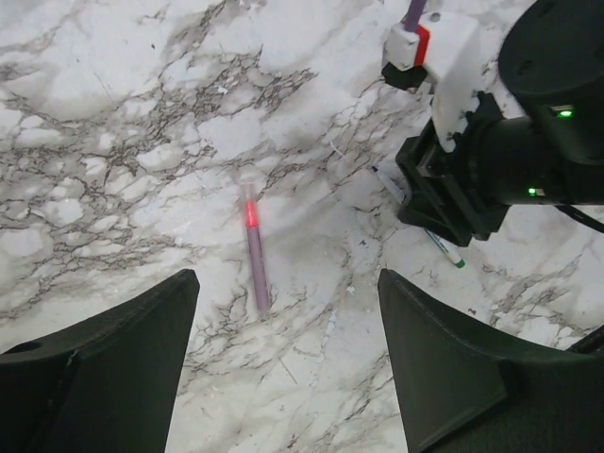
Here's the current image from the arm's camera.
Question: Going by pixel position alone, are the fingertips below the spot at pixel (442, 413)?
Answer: no

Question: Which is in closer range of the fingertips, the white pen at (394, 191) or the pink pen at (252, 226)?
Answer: pink pen

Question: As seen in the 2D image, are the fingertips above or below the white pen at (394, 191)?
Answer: below

